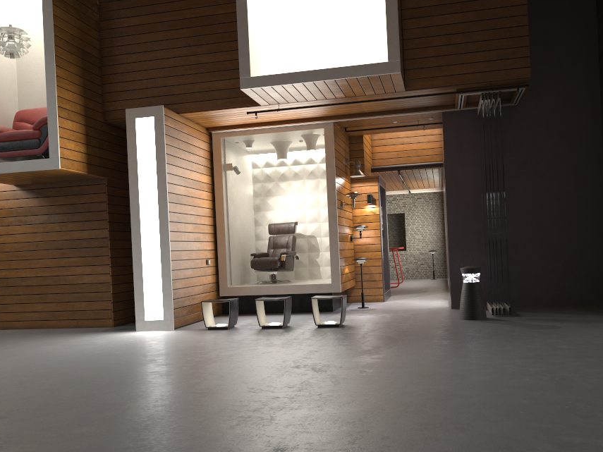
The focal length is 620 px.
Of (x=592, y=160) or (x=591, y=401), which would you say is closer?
(x=591, y=401)

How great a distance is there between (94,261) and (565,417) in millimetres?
7489

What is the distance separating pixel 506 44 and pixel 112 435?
689cm

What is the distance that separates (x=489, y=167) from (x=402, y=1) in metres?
2.50

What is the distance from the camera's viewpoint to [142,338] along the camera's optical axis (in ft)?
25.4

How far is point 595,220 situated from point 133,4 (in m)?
7.47

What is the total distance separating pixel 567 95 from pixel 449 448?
7.66 metres

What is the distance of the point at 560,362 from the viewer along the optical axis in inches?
196

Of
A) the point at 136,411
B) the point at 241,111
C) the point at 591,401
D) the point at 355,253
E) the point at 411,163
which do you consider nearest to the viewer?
the point at 591,401

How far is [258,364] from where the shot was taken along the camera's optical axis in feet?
18.1

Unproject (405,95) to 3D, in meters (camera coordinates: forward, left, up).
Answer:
(8.64, -1.43, 1.79)

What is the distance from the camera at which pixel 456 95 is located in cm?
851

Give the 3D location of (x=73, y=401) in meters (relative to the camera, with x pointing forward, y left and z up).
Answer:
(4.42, 1.63, -1.25)

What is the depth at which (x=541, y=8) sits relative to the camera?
30.8 feet

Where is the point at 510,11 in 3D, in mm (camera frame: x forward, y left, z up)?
(8137, -2685, 2754)

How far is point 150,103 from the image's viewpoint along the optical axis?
9.21m

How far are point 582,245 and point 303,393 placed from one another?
21.1 feet

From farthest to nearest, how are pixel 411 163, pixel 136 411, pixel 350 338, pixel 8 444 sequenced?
pixel 411 163 → pixel 350 338 → pixel 136 411 → pixel 8 444

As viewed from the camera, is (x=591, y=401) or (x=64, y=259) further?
(x=64, y=259)

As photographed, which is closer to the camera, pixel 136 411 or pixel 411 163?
pixel 136 411

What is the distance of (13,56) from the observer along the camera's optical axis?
877 centimetres

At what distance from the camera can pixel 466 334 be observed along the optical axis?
6.77m

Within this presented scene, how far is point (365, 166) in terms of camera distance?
11.7 m
